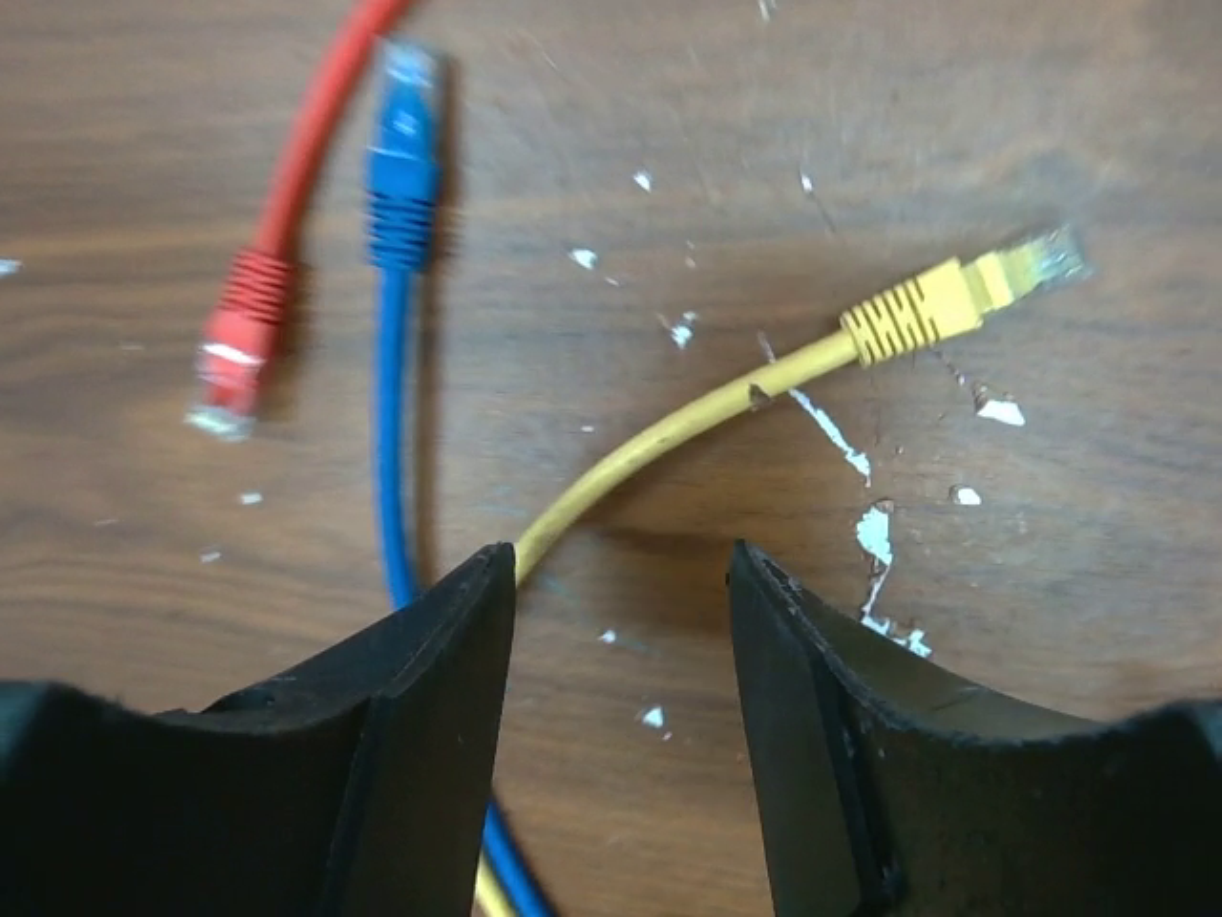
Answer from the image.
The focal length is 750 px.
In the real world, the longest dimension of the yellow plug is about 1.7in.
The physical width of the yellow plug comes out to 0.5in.
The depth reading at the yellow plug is 5.6in.
